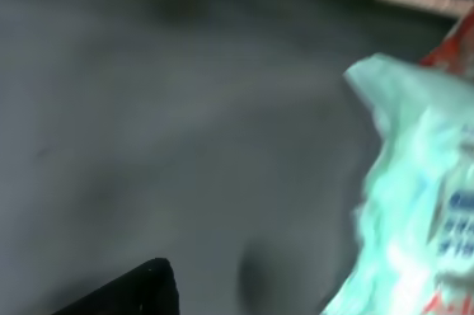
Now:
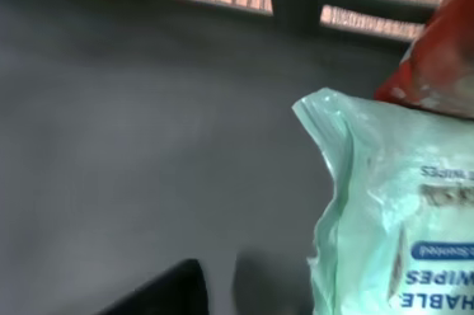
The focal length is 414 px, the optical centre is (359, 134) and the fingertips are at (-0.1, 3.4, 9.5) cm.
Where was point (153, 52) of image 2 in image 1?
[220, 19]
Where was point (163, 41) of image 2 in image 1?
[230, 9]
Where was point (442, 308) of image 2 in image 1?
out of view
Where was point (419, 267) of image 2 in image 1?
[456, 214]
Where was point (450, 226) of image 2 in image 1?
out of view
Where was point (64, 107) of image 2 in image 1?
[139, 67]
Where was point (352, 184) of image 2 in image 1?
[399, 141]
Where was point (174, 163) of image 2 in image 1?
[234, 122]
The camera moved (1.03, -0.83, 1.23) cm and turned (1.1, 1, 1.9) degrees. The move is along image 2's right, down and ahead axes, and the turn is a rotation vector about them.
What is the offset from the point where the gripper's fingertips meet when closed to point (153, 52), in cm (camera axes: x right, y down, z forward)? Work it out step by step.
Match in image 1: (220, 19)
Lens distortion: small
Corrected for the turn = (220, 19) rotated by (-1.1, -1, -1.9) degrees = (209, 32)
Disparity in x = 209 - 153 = 56 px
Pixels from centre = 209 - 359 = -150 px
Depth = (focal length * move right - pixels from centre * move ahead) / disparity = (414 * 1.03 - (-150) * 1.23) / 56 = (426.42 - (-184.5)) / 56 = 610.92 / 56 = 10.9 cm
Right of the camera = (x - centre x) * depth / focal length = (153 - 359) * 10.9 / 414 = -5.4 cm
Down from the camera = (y - centre y) * depth / focal length = (52 - 134) * 10.9 / 414 = -2.2 cm
From the fingertips = (right, down, depth) - fingertips = (-5.4, -2.2, 10.9) - (-0.1, 3.4, 9.5) = (-5.3, -5.6, 1.4) cm
Between the fingers? no
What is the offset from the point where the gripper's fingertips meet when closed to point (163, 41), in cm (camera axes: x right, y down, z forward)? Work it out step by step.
Match in image 1: (230, 9)
Lens distortion: small
Corrected for the turn = (230, 9) rotated by (-1.1, -1, -1.9) degrees = (219, 21)
Disparity in x = 219 - 163 = 56 px
Pixels from centre = 219 - 359 = -140 px
Depth = (focal length * move right - pixels from centre * move ahead) / disparity = (414 * 1.03 - (-140) * 1.23) / 56 = (426.42 - (-172.2)) / 56 = 598.62 / 56 = 10.7 cm
Right of the camera = (x - centre x) * depth / focal length = (163 - 359) * 10.7 / 414 = -5.1 cm
Down from the camera = (y - centre y) * depth / focal length = (41 - 134) * 10.7 / 414 = -2.4 cm
From the fingertips = (right, down, depth) - fingertips = (-5.1, -2.4, 10.7) - (-0.1, 3.4, 9.5) = (-5.0, -5.8, 1.2) cm
Between the fingers? no
